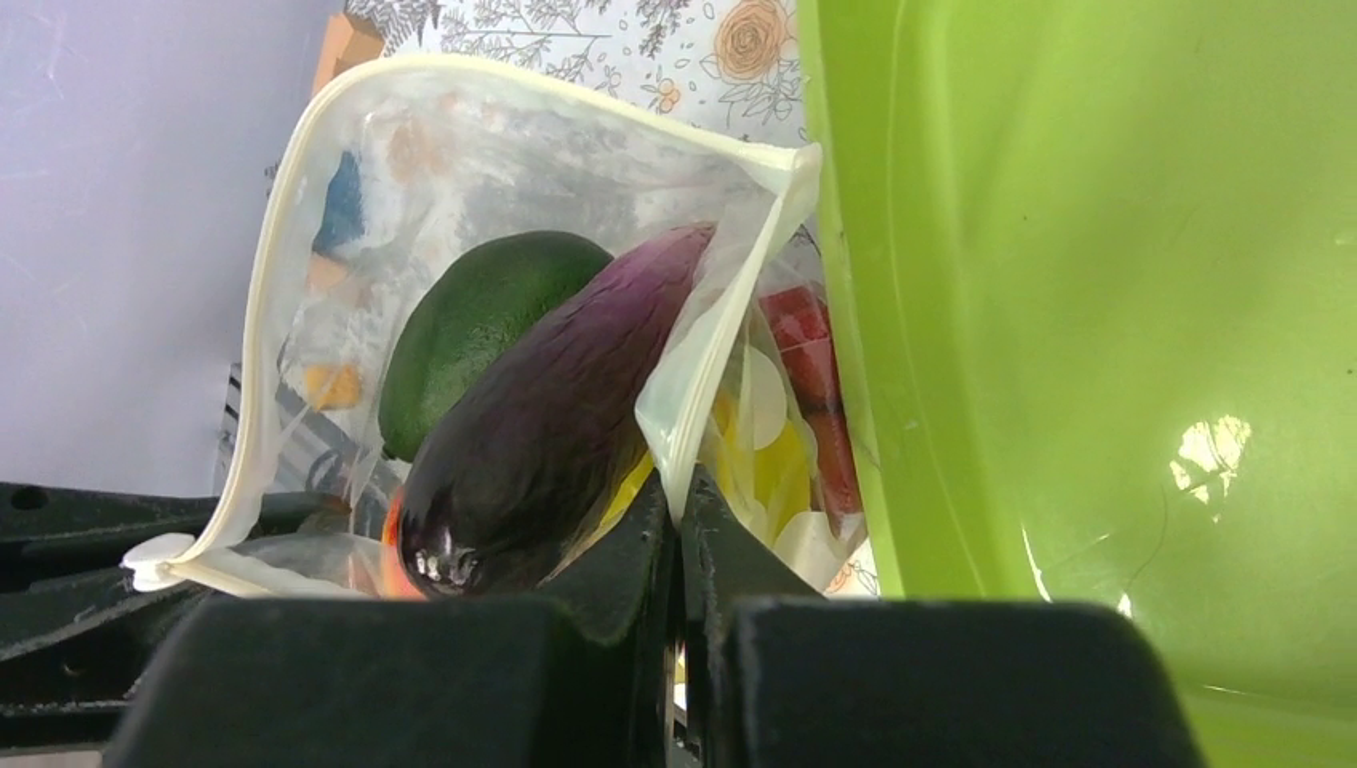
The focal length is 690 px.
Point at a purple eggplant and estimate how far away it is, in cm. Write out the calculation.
Location: (530, 455)
Edge pixels: (415, 585), (692, 284)
Size in the image = √((692 - 415)² + (585 - 284)²) = 409 px
Physical size ≈ 9.1 cm
Depth = focal length · physical size / size in the image = 690 · 9.1 / 409 = 15.4 cm
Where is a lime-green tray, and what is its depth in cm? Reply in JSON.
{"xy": [1090, 191], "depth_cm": 25.5}
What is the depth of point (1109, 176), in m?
0.251
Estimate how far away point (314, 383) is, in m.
0.199
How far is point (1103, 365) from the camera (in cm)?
25.5
